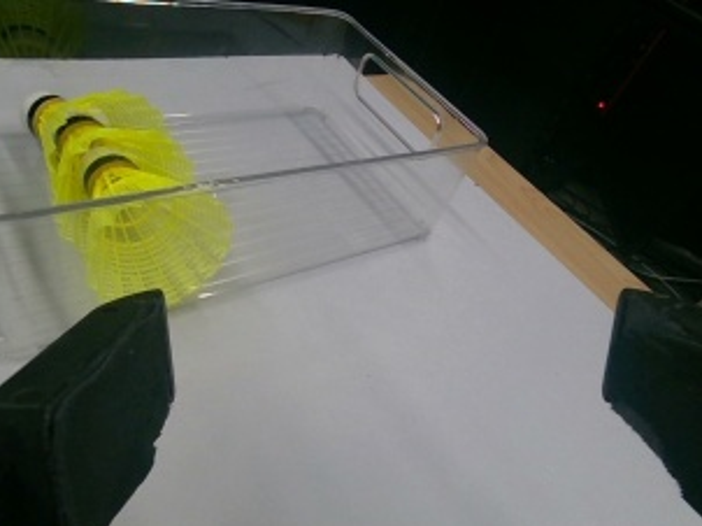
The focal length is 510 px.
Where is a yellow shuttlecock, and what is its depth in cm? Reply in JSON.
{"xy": [154, 240], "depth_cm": 19.9}
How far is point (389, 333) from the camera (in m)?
0.275
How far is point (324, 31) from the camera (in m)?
0.358
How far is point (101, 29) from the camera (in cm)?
28.0
